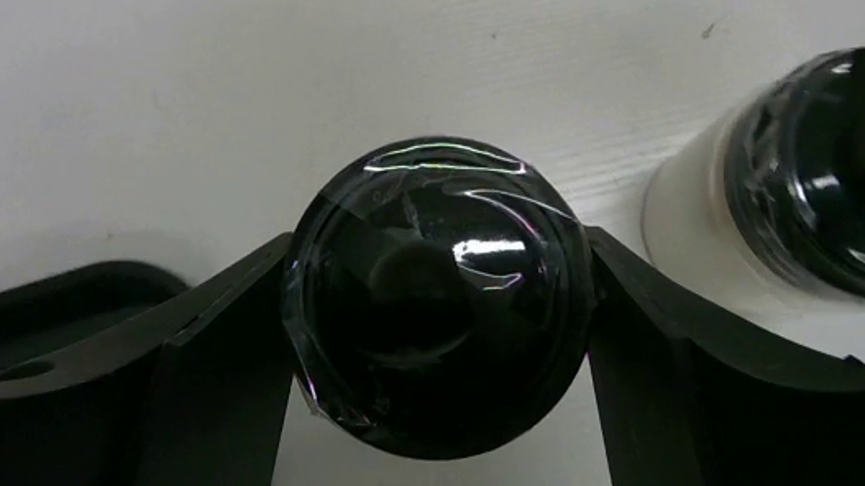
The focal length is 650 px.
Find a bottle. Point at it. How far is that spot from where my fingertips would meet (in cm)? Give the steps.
Where the fingertips would meet: at (442, 245), depth ≈ 14.9 cm
Bottle: at (834, 192), depth ≈ 13.2 cm
Forward = object depth - fingertip depth = 13.2 - 14.9 = -1.7 cm
Right of the fingertips ≈ 8.1 cm
Down from the fingertips ≈ -1.3 cm
Distance = sqrt(forward^2 + right^2 + down^2) = sqrt((-1.7)^2 + 8.1^2 + (-1.3)^2) = 8.4 cm
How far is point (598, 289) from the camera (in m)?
0.123
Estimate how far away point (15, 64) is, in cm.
27.6
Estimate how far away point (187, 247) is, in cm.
25.4
